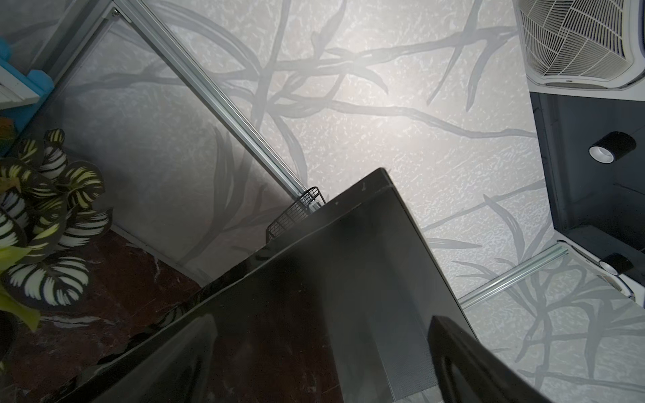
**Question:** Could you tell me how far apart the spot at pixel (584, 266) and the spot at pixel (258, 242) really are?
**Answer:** I get 105.6 cm.

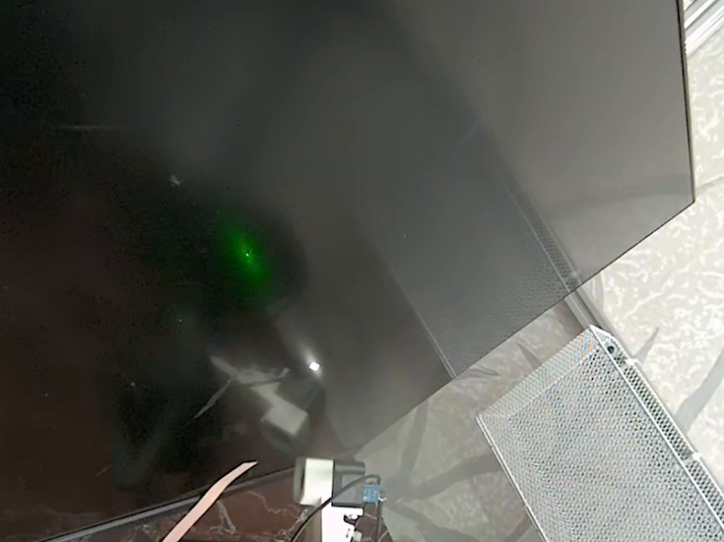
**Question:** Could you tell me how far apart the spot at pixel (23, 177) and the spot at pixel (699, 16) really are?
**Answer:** I get 87.9 cm.

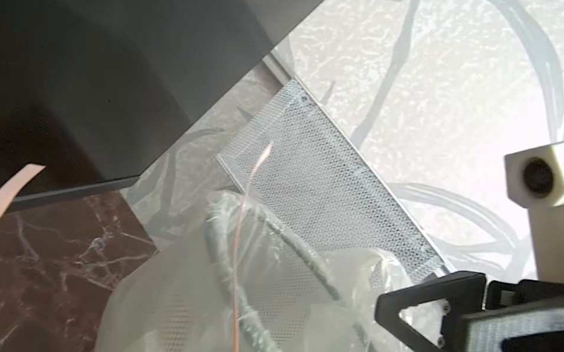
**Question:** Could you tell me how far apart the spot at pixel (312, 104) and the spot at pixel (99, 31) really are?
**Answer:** I get 54.4 cm.

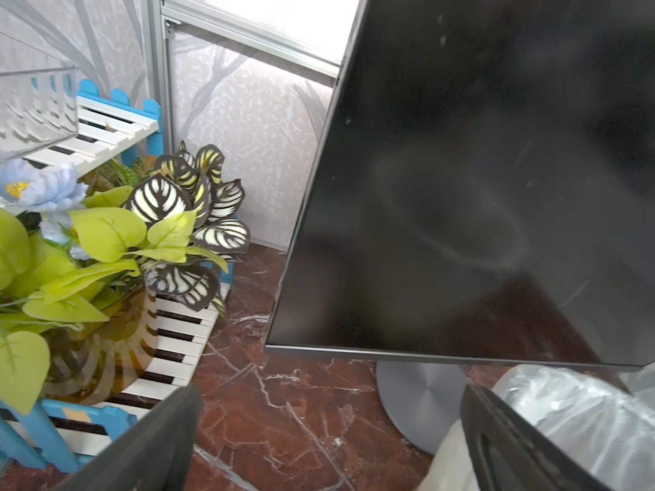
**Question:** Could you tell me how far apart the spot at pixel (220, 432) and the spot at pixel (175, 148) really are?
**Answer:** I get 49.8 cm.

